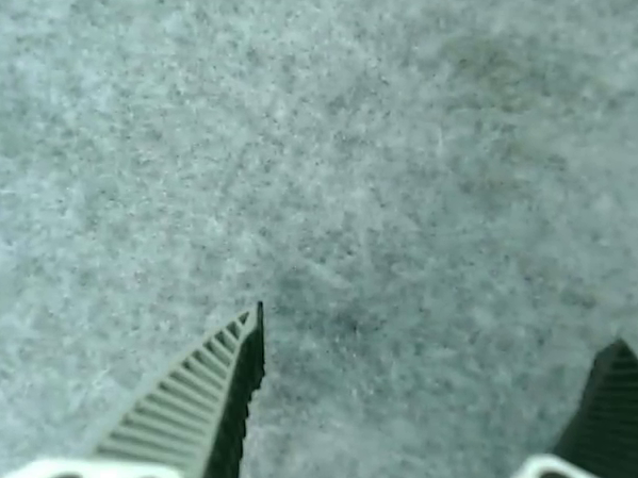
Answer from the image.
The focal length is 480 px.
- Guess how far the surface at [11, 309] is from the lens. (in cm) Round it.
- ~13 centimeters
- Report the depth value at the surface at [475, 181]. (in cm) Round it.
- ~14 centimeters
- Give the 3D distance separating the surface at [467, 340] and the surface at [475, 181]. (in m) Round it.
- ~0.04 meters
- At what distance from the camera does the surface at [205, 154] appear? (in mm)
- ~133 millimeters
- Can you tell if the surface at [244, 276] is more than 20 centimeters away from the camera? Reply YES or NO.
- NO
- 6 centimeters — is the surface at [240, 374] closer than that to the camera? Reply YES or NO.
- NO
